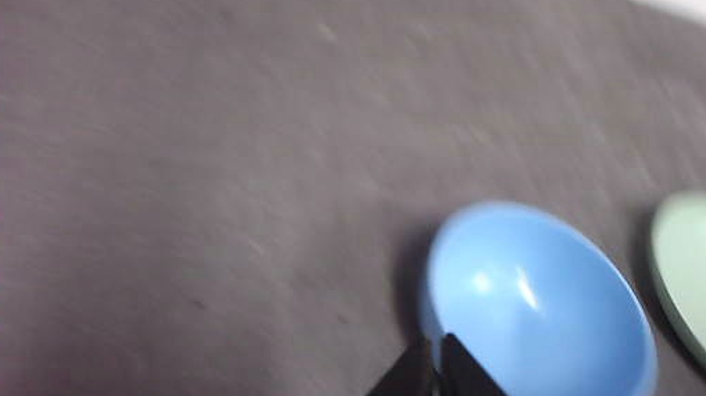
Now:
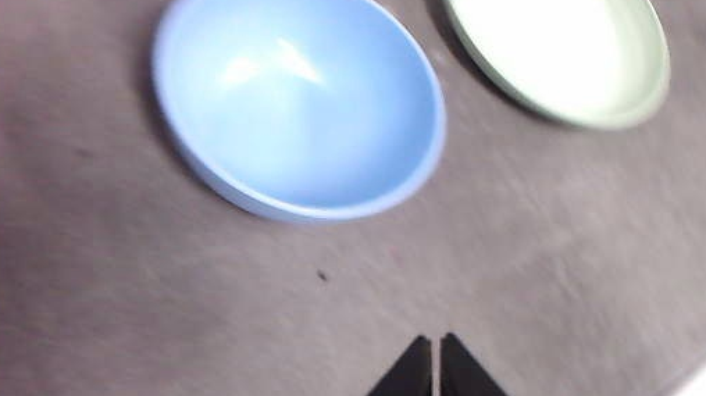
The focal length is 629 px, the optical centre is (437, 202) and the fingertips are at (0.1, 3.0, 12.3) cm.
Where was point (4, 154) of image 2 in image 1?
[288, 305]
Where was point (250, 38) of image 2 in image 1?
[494, 261]
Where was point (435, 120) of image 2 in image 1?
[645, 368]
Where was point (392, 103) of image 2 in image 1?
[603, 344]
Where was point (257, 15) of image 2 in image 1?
[505, 245]
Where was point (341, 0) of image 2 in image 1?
[575, 250]
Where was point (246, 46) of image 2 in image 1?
[489, 267]
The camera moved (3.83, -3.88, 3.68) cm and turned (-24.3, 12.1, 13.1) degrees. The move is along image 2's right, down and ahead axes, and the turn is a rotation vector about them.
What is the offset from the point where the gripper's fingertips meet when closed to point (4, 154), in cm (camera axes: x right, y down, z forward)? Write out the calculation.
In image 1: (288, 305)
Lens distortion: small
With the camera's turn undone = (288, 305) rotated by (24.3, -12.1, -13.1) degrees = (133, 84)
Parallax in x = 133 − 4 = 129 px
Pixels from centre = 133 − 437 = -304 px
Depth = (focal length × move right − pixels from centre × move ahead) / parallax = (629 × 3.83 − (-304) × 3.68) / 129 = (2409.07 − (-1118.72)) / 129 = 3527.79 / 129 = 27.3 cm
Right of the camera ≈ -18.6 cm
Down from the camera ≈ -2.1 cm
Offset = (right, down, depth) − fingertips = (-18.6, -2.1, 27.3) − (0.1, 3.0, 12.3) = (-18.7, -5.1, 15.0) cm
Would the fingertips close on that exact spot? no
